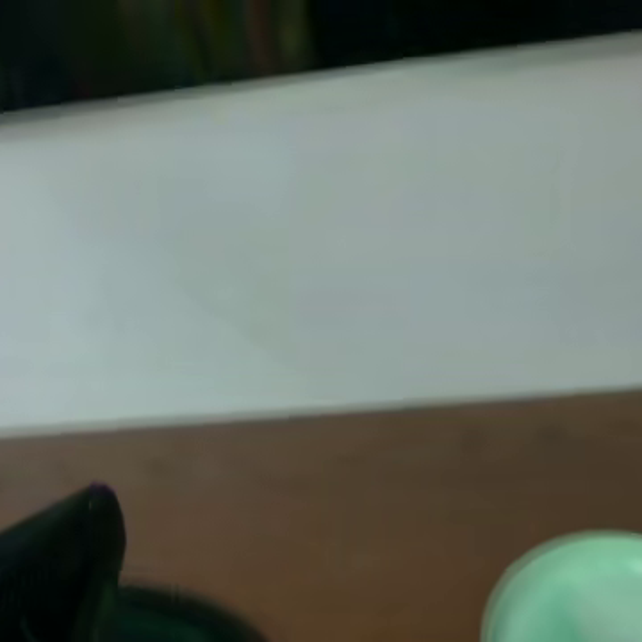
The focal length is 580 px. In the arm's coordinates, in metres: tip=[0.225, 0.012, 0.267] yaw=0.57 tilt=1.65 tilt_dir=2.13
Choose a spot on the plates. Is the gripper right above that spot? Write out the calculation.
Plates: at (619, 592)
Spot straight below the gripper: below the picture
Error right in the picture ~ 0.115 m
Error up in the picture ~ 0.229 m
Picture right, in the arm's axes = (cos(yaw), sin(yaw)) = (cos(0.57), sin(0.57)) = (0.842, 0.540)
Picture up, in the arm's axes = (-sin(yaw), cos(yaw)) = (-0.540, 0.842)
Move = error right * picture right + error up * picture up = 0.115 * (0.842, 0.540) + 0.229 * (-0.540, 0.842) = (-0.027, 0.255) m
Goal = tip + move = (0.225, 0.012) + (-0.027, 0.255) = (0.198, 0.267) m
Length of the move = sqrt((-0.027)**2 + 0.255**2) = 0.256 m
Lined up (within 0.02 m)? 0.256 >= 0.02, so no
